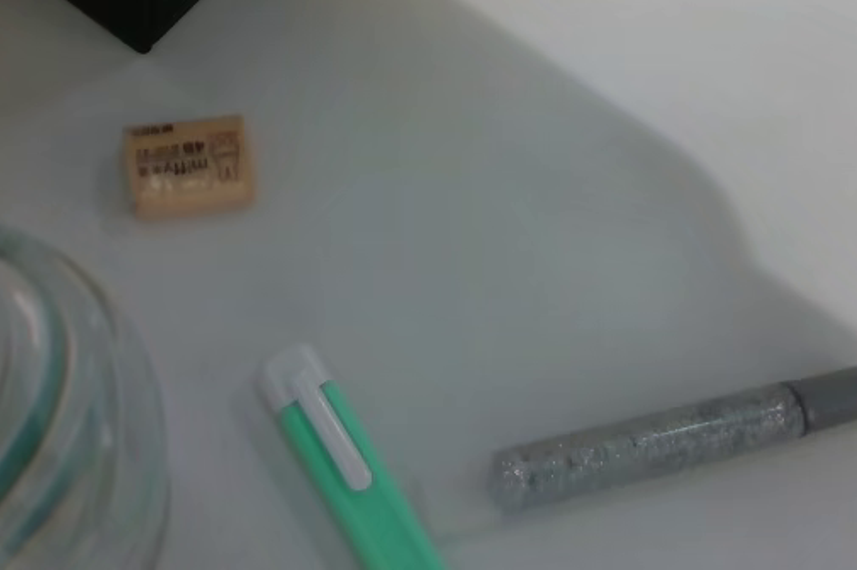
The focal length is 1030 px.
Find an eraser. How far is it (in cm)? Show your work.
Location: (189, 167)
Edge pixels: (127, 174), (250, 161)
Size in pixels = sqrt((250 - 127)^2 + (174 - 161)^2) = 124 px
Physical size ≈ 3.1 cm
Distance = focal length * physical size / size in pixels = 1030 * 3.1 / 124 = 25.8 cm
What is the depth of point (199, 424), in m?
0.251
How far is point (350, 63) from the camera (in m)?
0.298
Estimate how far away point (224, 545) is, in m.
0.241
